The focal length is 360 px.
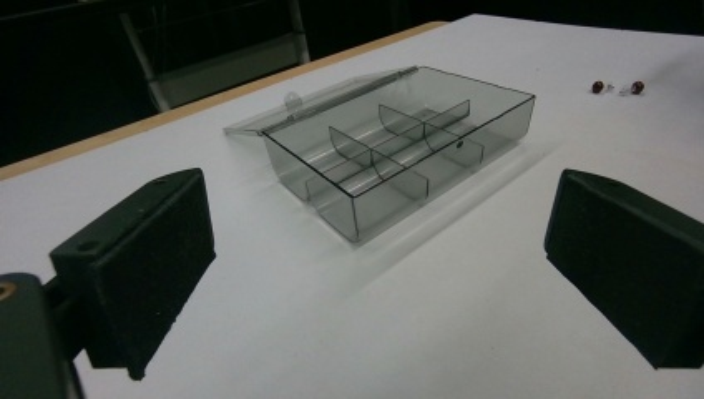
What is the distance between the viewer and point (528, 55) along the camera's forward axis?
0.498m

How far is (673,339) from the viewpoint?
62 millimetres

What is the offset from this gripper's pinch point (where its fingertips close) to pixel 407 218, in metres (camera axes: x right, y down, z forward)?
(0.030, 0.012, 0.148)

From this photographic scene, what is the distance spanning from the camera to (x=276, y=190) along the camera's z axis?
1.009ft

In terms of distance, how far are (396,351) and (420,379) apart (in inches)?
0.71

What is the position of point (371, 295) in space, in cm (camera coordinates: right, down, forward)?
(1.1, 5.5, 21.0)

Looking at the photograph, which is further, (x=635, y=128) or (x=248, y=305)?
(x=635, y=128)

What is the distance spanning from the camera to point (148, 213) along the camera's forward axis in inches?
2.72

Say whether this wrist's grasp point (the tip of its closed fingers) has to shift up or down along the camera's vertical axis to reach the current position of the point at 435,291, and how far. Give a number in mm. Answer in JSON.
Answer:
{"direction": "down", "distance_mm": 51}

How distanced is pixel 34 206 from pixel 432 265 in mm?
362

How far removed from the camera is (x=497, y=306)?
19.3 cm

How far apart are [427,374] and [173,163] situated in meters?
0.316

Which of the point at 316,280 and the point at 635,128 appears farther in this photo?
the point at 635,128

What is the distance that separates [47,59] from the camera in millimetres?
1359

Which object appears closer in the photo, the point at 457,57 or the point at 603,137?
the point at 603,137

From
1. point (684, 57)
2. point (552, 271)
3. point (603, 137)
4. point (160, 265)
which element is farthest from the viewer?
point (684, 57)

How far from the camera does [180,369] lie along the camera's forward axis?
0.186 metres

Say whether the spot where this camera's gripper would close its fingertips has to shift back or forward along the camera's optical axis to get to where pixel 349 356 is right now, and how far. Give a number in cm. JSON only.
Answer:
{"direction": "forward", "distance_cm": 7.0}

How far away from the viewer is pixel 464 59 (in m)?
0.515

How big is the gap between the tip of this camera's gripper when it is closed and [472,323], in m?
0.112

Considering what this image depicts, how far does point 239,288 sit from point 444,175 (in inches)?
6.25

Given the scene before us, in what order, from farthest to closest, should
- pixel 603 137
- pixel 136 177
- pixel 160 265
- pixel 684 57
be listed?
1. pixel 684 57
2. pixel 136 177
3. pixel 603 137
4. pixel 160 265

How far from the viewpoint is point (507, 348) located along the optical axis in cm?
17.4

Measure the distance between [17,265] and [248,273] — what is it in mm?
184

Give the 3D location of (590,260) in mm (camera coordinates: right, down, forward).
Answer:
(52, 13, 79)

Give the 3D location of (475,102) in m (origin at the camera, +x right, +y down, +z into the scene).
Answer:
(0.113, -0.090, 0.330)

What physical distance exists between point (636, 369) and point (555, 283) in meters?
0.052
